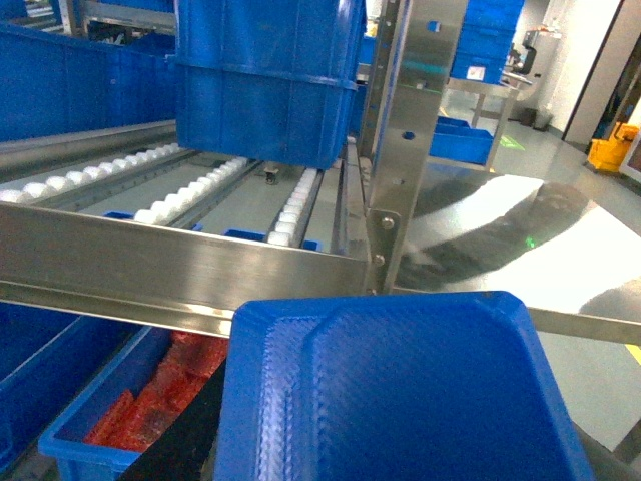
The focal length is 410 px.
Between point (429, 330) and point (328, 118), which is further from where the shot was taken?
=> point (328, 118)
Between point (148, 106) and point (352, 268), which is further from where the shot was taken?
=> point (148, 106)
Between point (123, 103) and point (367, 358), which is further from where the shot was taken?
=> point (123, 103)
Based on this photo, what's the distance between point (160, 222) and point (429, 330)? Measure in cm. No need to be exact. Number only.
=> 43
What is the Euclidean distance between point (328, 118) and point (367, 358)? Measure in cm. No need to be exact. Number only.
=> 73
